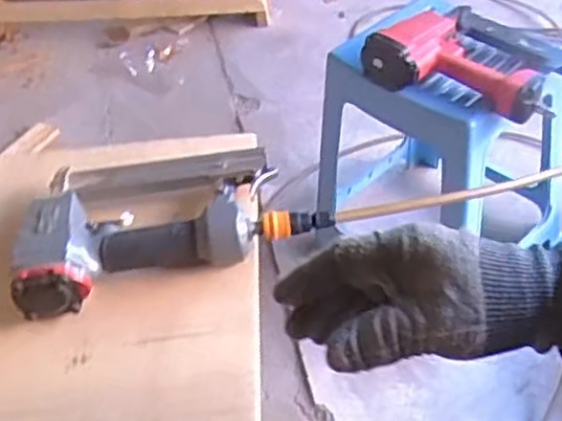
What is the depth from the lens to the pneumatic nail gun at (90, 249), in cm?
67.3
